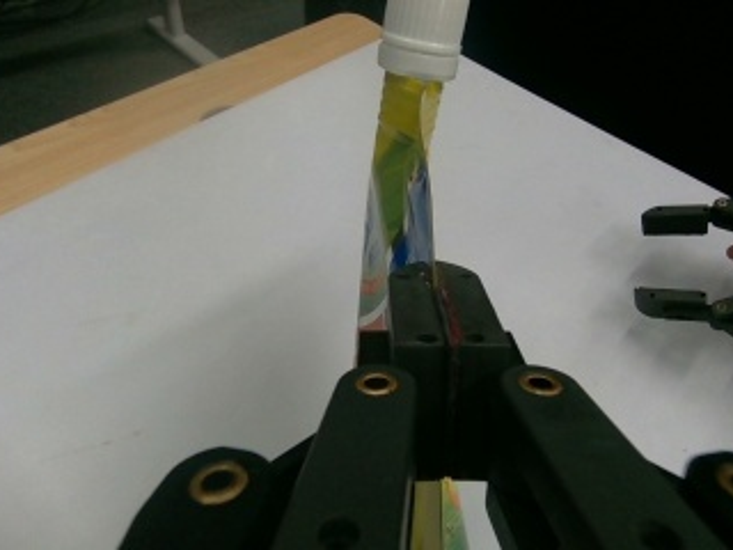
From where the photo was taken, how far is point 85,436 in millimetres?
247

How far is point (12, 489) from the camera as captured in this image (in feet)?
0.756

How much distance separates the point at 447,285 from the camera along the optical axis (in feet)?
0.364

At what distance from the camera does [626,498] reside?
5.1 cm

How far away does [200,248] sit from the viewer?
325 mm

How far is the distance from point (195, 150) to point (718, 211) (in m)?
0.369

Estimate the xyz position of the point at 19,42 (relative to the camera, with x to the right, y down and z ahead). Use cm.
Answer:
(-103.7, -69.6, 150.6)

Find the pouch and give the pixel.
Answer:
(399,216)

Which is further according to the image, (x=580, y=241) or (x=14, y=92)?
(x=14, y=92)

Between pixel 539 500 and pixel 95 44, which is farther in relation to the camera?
pixel 95 44

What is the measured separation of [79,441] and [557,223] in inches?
13.37

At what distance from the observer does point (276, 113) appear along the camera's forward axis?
0.418m

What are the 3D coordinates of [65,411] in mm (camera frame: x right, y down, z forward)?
(-152, 69, 254)

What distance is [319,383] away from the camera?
0.278 m

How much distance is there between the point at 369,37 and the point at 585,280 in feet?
1.179

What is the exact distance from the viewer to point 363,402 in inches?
2.70

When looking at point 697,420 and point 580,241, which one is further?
point 580,241

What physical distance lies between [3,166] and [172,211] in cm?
14.6
